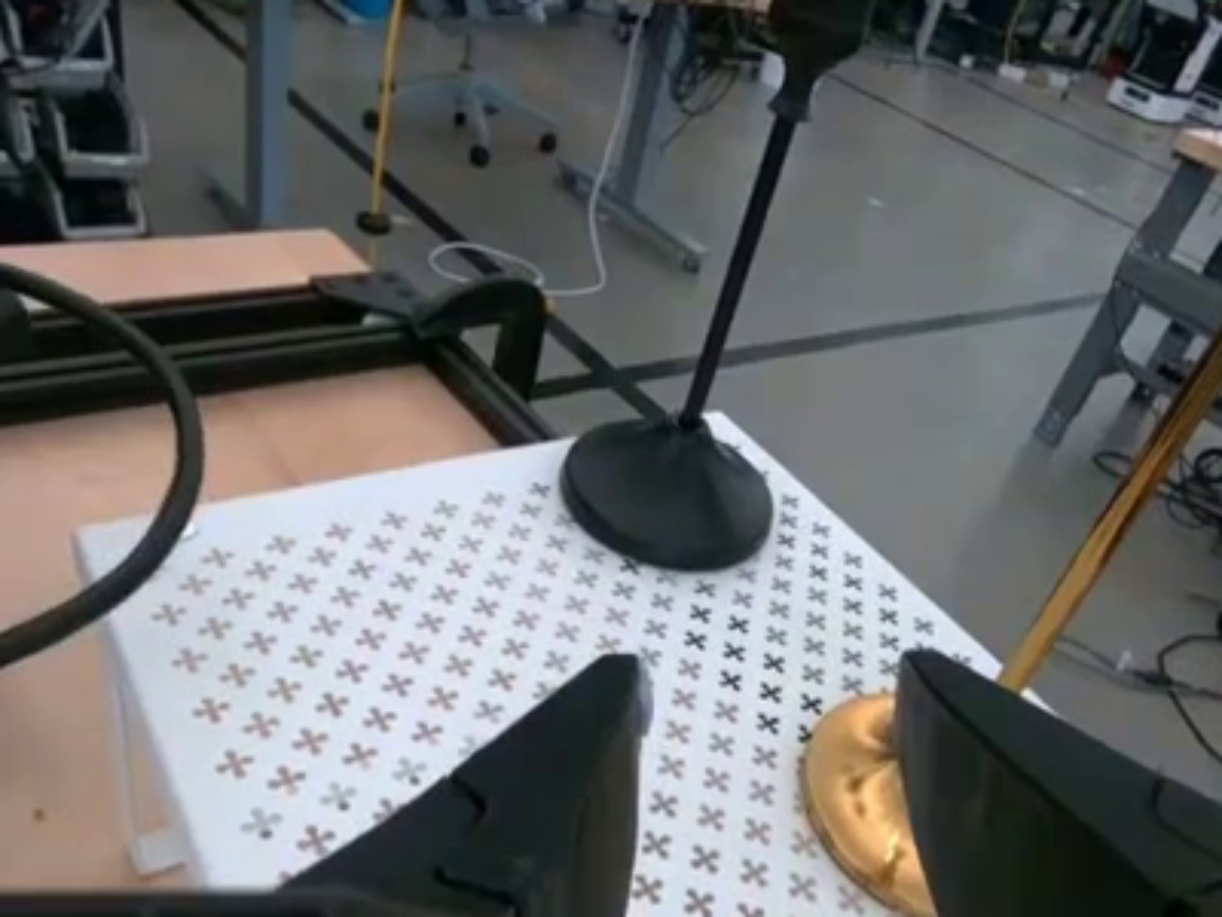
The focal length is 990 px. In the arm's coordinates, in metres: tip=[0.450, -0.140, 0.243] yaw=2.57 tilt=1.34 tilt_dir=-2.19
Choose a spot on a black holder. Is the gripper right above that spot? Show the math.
Black holder: at (670, 499)
Spot straight below the gripper: below the picture
Gap right in the picture ≈ 0.006 m
Gap up in the picture ≈ 0.170 m
Picture right, in the arm's axes = (cos(yaw), sin(yaw)) = (cos(2.57), sin(2.57)) = (-0.841, 0.541)
Picture up, in the arm's axes = (-sin(yaw), cos(yaw)) = (-0.541, -0.841)
Move = gap right · picture right + gap up · picture up = 0.006 · (-0.841, 0.541) + 0.170 · (-0.541, -0.841) = (-0.097, -0.140) m
Goal = tip + move = (0.450, -0.140) + (-0.097, -0.140) = (0.353, -0.280) m
Distance to move = √((-0.097)² + (-0.140)²) = 0.170 m
Lined up (within 0.02 m)? 0.170 ≥ 0.02, so no
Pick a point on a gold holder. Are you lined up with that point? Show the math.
Gold holder: at (853, 780)
Spot straight below the gripper: below the picture
Gap right in the picture ≈ 0.053 m
Gap up in the picture ≈ 0.079 m
Picture right, in the arm's axes = (cos(yaw), sin(yaw)) = (cos(2.57), sin(2.57)) = (-0.841, 0.541)
Picture up, in the arm's axes = (-sin(yaw), cos(yaw)) = (-0.541, -0.841)
Move = gap right · picture right + gap up · picture up = 0.053 · (-0.841, 0.541) + 0.079 · (-0.541, -0.841) = (-0.087, -0.038) m
Goal = tip + move = (0.450, -0.140) + (-0.087, -0.038) = (0.363, -0.178) m
Distance to move = √((-0.087)² + (-0.038)²) = 0.095 m
Lined up (within 0.02 m)? 0.095 ≥ 0.02, so no
